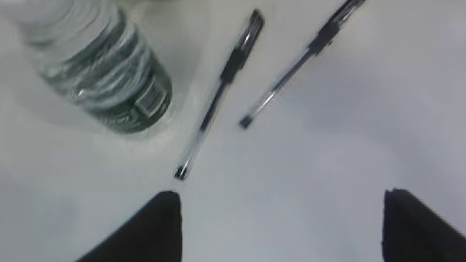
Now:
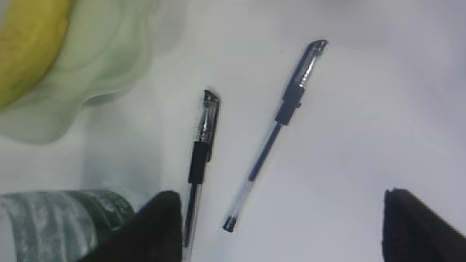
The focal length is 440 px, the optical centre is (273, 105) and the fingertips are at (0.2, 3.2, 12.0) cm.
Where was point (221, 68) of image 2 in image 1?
out of view
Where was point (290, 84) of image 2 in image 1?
[328, 23]
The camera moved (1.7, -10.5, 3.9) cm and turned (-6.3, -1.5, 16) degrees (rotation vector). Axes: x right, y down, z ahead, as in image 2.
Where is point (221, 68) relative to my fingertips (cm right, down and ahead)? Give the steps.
Same point in image 1: out of view, so can't triangulate
Depth by eye ≈ 33.4 cm
Right of the camera = (x − centre x) × depth / focal length = (221 − 273) × 33.4 / 440 = -3.9 cm
Down from the camera = (y − centre y) × depth / focal length = (68 − 105) × 33.4 / 440 = -2.8 cm
Offset = (right, down, depth) − fingertips = (-3.9, -2.8, 33.4) − (0.2, 3.2, 12.0) = (-4.1, -6.0, 21.4) cm
Between the fingers? no
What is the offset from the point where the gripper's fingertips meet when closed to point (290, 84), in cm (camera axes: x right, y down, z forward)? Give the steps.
Same point in image 1: (328, 23)
Lens distortion: small
Corrected for the turn = (328, 23) rotated by (6.3, 1.5, -16) degrees = (309, -42)
Disparity in y = -42 − 84 = -126 px
Pixels from centre = -42 − 105 = -147 px
Depth = (focal length × move down − pixels from centre × move ahead) / disparity = (440 × (-10.5) − (-147) × 3.9) / (-126) = (-4620 − (-573.3)) / (-126) = -4046.7 / (-126) = 32.1 cm
Right of the camera = (x − centre x) × depth / focal length = (290 − 273) × 32.1 / 440 = 1.2 cm
Down from the camera = (y − centre y) × depth / focal length = (84 − 105) × 32.1 / 440 = -1.5 cm
Offset = (right, down, depth) − fingertips = (1.2, -1.5, 32.1) − (0.2, 3.2, 12.0) = (1.0, -4.7, 20.1) cm
Between the fingers? no
